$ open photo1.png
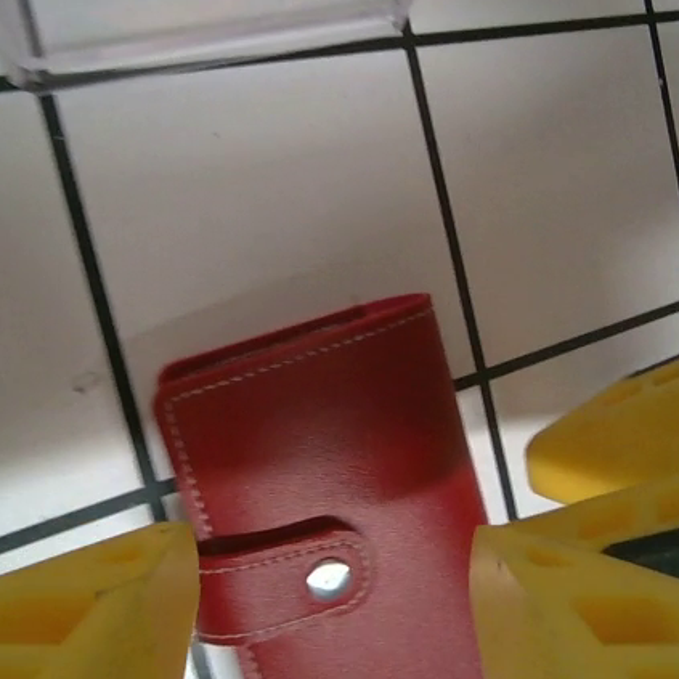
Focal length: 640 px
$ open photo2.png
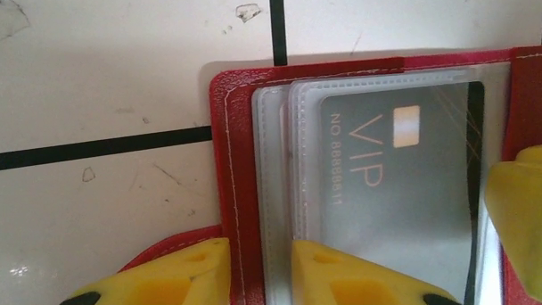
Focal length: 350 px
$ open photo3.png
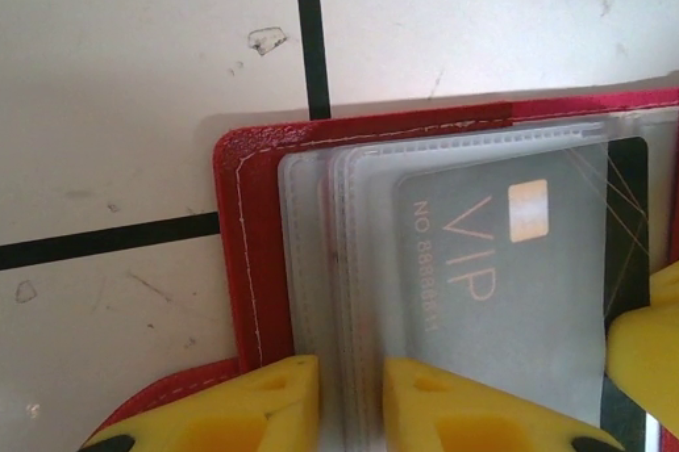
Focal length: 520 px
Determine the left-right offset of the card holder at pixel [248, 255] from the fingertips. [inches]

0.7 in to the left

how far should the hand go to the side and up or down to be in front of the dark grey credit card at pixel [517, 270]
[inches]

1.3 in to the right, 0.6 in up

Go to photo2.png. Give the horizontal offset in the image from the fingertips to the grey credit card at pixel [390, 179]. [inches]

1.5 in to the right

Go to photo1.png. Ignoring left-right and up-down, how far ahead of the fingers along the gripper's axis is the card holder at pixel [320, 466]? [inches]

2.0 in

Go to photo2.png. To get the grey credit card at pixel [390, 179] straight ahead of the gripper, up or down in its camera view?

Up

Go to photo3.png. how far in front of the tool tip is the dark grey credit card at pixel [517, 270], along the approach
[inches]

0.6 in

